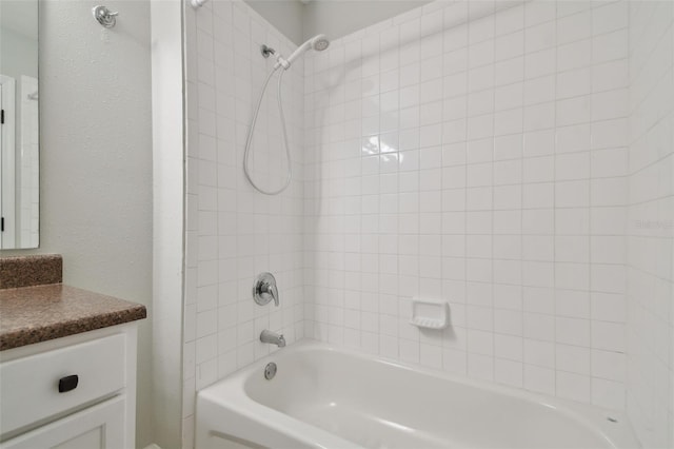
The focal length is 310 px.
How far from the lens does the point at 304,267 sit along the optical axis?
185cm

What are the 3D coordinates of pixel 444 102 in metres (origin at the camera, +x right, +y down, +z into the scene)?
(0.50, -0.57, 1.44)

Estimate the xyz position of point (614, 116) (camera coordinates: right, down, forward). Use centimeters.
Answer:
(102, -40, 114)

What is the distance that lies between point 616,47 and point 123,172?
1.92 m

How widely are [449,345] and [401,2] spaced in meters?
1.70

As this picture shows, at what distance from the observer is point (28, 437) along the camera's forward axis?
0.59 meters

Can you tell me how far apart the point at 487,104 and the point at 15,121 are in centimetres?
172

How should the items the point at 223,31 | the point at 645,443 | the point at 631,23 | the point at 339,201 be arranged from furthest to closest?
the point at 339,201 > the point at 223,31 > the point at 631,23 > the point at 645,443

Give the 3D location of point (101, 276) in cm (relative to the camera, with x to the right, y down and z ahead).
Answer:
(-89, 20, 117)

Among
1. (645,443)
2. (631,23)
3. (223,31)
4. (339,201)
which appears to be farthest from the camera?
(339,201)

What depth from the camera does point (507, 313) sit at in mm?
1312

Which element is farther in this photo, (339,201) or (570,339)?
(339,201)

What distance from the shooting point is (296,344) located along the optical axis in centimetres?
174

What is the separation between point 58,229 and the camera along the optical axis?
1.06 metres

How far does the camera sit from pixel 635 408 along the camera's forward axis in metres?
1.01

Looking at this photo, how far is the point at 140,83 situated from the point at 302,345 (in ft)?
4.80

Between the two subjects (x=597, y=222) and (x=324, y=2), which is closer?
(x=597, y=222)

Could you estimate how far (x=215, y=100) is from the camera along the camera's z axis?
4.32 ft

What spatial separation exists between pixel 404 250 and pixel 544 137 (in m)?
0.75

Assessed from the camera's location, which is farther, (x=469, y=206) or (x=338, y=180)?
(x=338, y=180)

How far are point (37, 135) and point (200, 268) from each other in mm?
676

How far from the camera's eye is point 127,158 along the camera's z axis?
1.24m

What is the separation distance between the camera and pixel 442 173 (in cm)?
144
